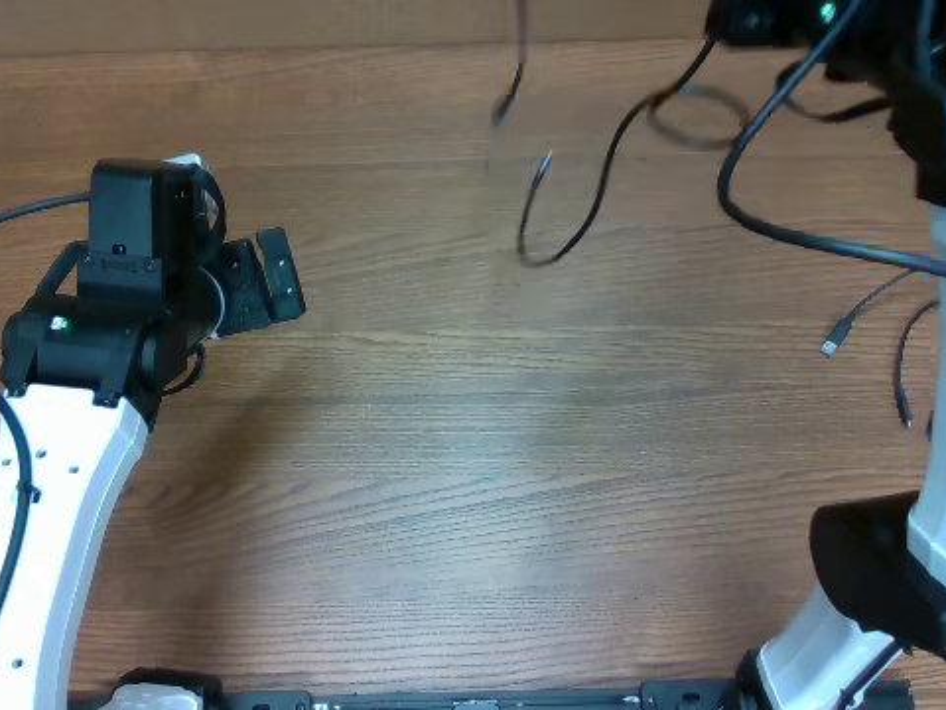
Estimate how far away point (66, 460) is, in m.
0.442
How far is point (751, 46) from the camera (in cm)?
48.1
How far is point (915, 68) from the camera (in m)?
0.370
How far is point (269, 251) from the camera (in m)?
0.663
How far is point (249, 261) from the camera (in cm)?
63.9
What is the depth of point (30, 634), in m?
0.407
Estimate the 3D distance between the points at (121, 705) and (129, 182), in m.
0.355
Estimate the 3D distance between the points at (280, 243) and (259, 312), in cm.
5.5
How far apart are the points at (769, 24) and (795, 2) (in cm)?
2.1
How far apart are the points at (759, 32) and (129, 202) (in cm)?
35.7
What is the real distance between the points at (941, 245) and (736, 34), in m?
0.159
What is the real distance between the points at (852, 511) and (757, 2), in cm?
27.5
